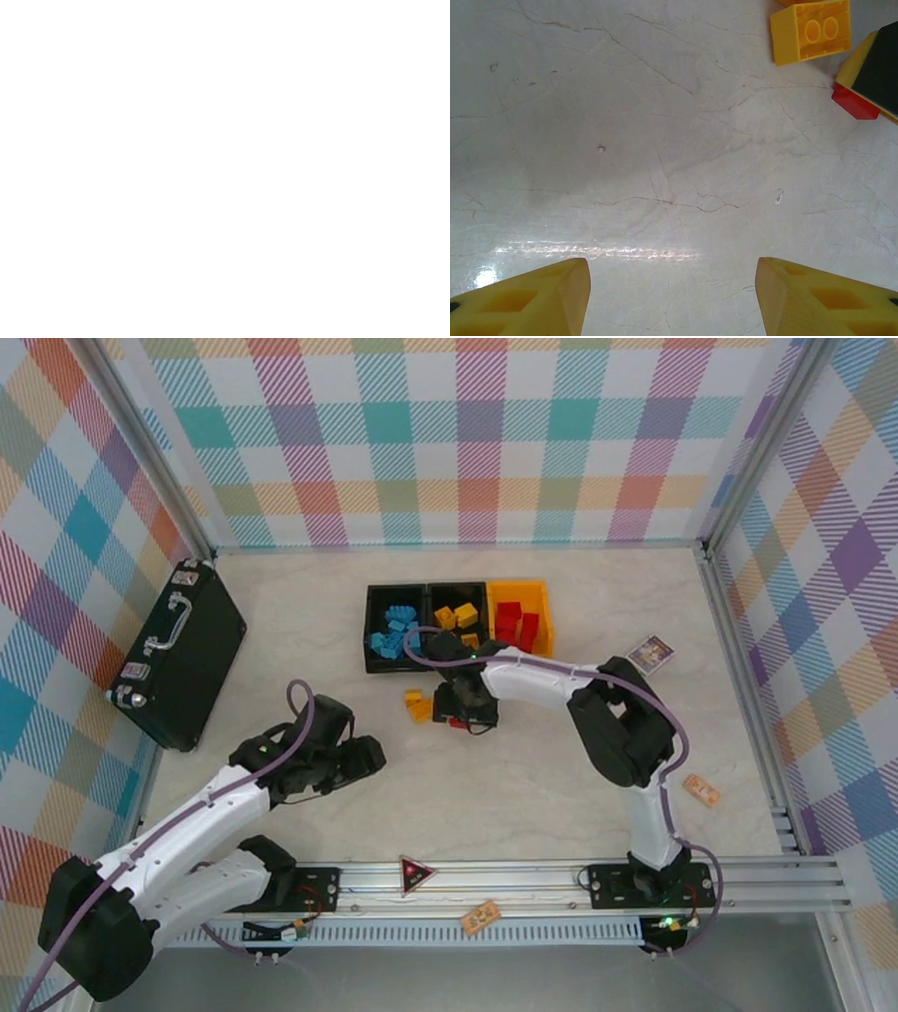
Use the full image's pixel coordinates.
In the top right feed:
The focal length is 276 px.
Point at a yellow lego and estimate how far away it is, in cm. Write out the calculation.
Pixel: (811, 32)
Endpoints: (770, 37), (850, 27)
Apparent size = √((850 - 770)² + (37 - 27)²) = 81 px
Physical size ≈ 5.2 cm
Distance = focal length × physical size / apparent size = 276 × 5.2 / 81 = 17.7 cm
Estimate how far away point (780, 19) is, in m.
0.166
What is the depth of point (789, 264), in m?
0.083
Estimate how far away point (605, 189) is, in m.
0.153
